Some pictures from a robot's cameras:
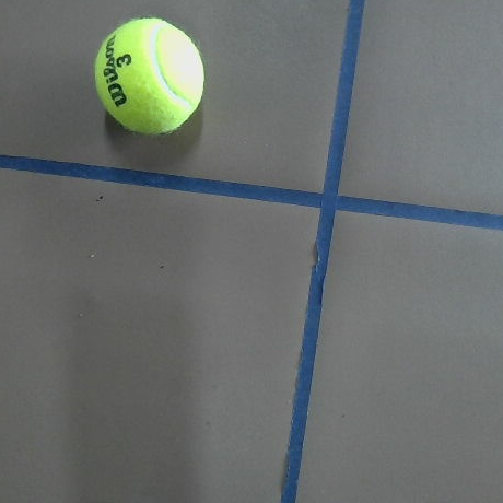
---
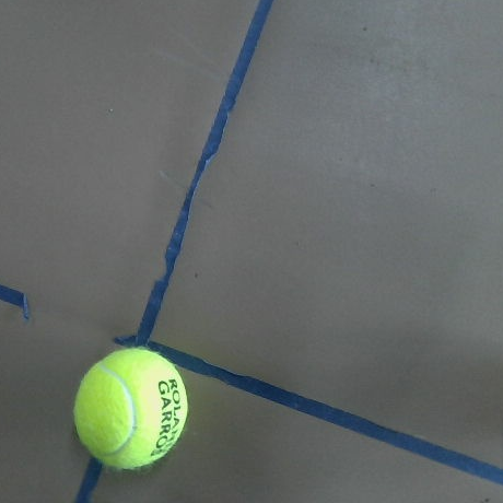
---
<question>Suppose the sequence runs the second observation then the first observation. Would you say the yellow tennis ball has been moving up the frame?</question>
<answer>Yes.</answer>
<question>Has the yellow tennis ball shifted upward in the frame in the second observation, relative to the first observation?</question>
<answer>No.</answer>
